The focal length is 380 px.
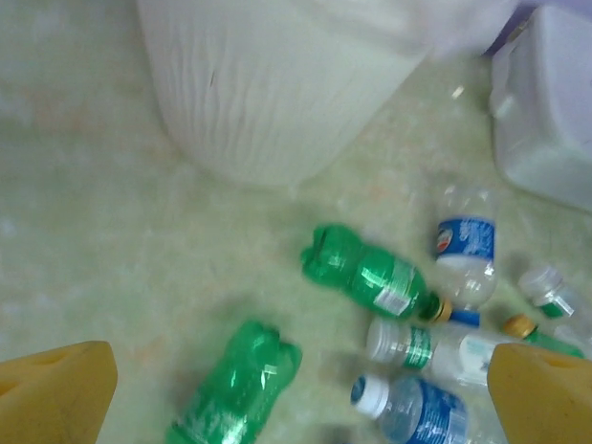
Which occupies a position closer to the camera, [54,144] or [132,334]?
[132,334]

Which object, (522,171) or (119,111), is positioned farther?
(522,171)

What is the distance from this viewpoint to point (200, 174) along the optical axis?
38.9cm

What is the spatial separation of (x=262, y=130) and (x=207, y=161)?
0.102 metres

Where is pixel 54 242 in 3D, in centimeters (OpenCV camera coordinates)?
(-21.4, 1.8, 33.0)

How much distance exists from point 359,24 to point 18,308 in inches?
13.05

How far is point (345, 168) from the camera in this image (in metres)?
0.440

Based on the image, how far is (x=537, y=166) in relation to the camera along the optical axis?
461 millimetres

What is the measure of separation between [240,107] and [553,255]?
0.445 metres

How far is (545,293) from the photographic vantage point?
1.327 feet

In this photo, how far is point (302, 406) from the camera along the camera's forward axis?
0.337 meters

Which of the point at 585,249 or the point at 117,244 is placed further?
the point at 585,249

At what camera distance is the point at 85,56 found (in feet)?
1.320

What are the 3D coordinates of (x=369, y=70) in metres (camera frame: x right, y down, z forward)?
(0.045, -0.092, 0.228)

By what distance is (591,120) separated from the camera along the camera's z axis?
1.475 feet

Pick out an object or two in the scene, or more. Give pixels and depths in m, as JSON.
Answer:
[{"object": "bin wall", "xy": [268, 87], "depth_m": 0.240}]

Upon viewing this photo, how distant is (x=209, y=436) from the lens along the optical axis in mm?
258

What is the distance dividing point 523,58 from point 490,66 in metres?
0.096
